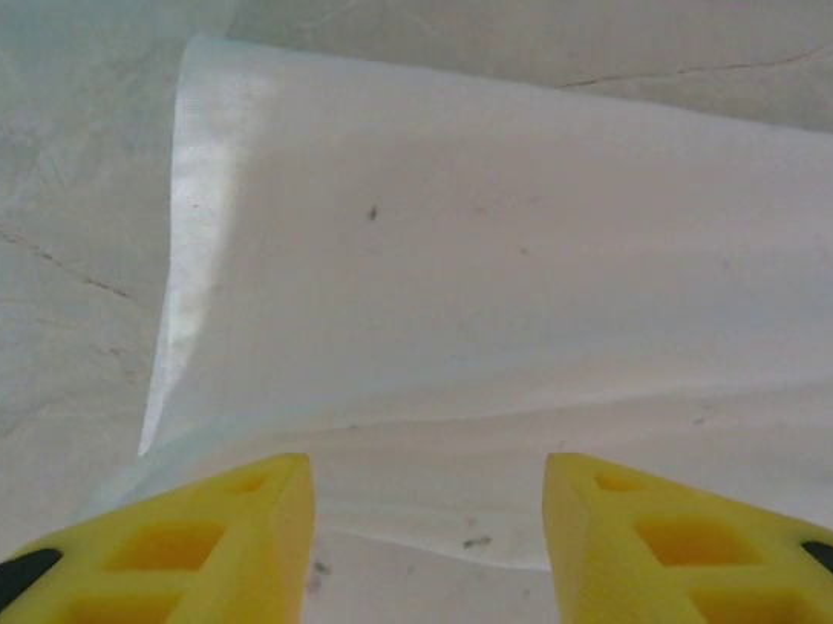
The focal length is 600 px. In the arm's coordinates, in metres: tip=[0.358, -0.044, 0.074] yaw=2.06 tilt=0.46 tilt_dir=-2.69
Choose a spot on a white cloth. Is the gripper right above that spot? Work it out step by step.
White cloth: at (524, 288)
Where the gripper would land: (422, 402)
Error right in the picture ≈ 0.025 m
Error up in the picture ≈ 0.028 m
Picture right, in the arm's axes = (cos(yaw), sin(yaw)) = (cos(2.06), sin(2.06)) = (-0.470, 0.883)
Picture up, in the arm's axes = (-sin(yaw), cos(yaw)) = (-0.883, -0.470)
Move = error right · picture right + error up · picture up = 0.025 · (-0.470, 0.883) + 0.028 · (-0.883, -0.470) = (-0.036, 0.009) m
Target = tip + move = (0.358, -0.044) + (-0.036, 0.009) = (0.322, -0.035) m
Length of the move = √((-0.036)² + 0.009²) = 0.037 m
Lined up (within 0.02 m)? 0.037 ≥ 0.02, so no
